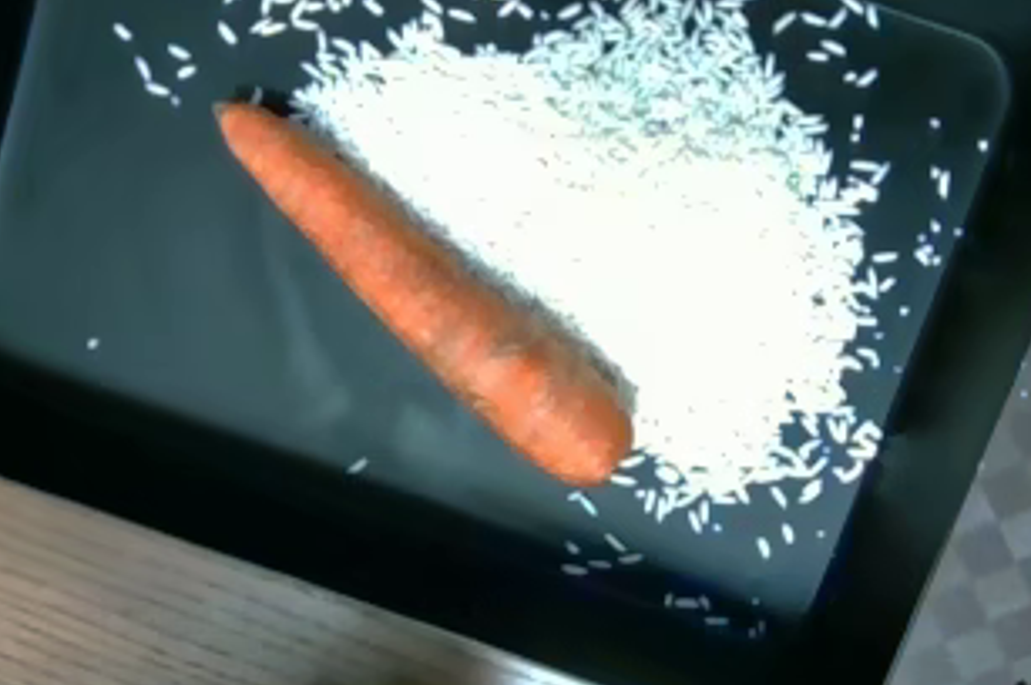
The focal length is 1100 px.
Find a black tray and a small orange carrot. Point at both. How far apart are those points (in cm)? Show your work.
Black tray: at (62, 230), depth ~ 29.8 cm
Small orange carrot: at (518, 374), depth ~ 26.7 cm
Offset across the image ~ 13.0 cm
Depth offset = 29.8 - 26.7 = 3.1 cm
Distance = sqrt(offset across the image**2 + depth offset**2) = sqrt(13.0**2 + 3.1**2) = 13.4 cm
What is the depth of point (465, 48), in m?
0.280
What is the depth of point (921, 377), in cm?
27.8
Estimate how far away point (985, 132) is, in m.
0.272
